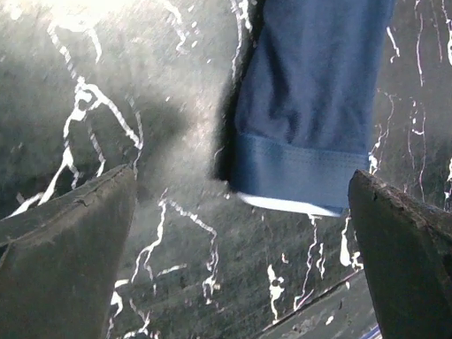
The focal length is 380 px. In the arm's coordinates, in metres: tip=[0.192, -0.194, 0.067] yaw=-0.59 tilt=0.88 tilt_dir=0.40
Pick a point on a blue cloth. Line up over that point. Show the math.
Blue cloth: at (304, 108)
Going straight down, the gripper lands at: (181, 148)
Gap right in the image ≈ 0.062 m
Gap up in the image ≈ 0.019 m
Image right, in the arm's axes = (cos(yaw), sin(yaw)) = (cos(-0.59), sin(-0.59)) = (0.831, -0.556)
Image up, in the arm's axes = (-sin(yaw), cos(yaw)) = (0.556, 0.831)
Move = gap right · image right + gap up · image up = 0.062 · (0.831, -0.556) + 0.019 · (0.556, 0.831) = (0.062, -0.019) m
Target = tip + move = (0.192, -0.194) + (0.062, -0.019) = (0.254, -0.213) m
Distance to move = √(0.062² + (-0.019)²) = 0.065 m
Already lined up (within 0.02 m)? 0.065 ≥ 0.02, so no
